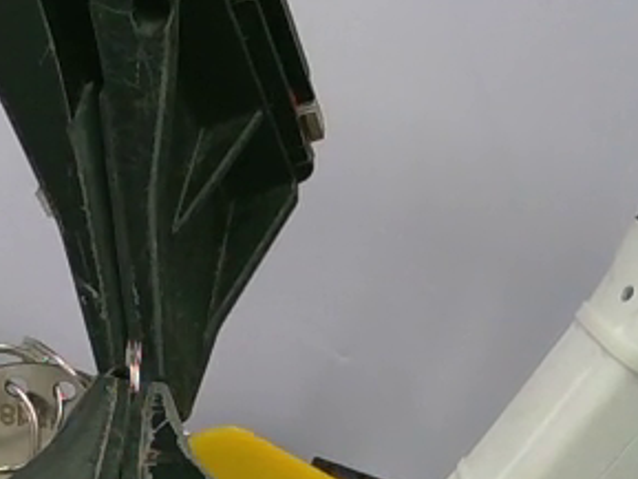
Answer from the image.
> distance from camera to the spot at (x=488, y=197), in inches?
It's about 26.6 in away.
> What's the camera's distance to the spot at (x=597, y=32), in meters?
Depth: 0.639 m.
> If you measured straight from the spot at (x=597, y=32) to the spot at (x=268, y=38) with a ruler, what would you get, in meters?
I'd say 0.484 m.
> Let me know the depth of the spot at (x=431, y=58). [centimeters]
Approximately 64.6 cm.
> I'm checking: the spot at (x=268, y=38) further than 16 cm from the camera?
Yep.
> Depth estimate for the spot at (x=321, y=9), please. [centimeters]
Somewhere near 63.7 cm.
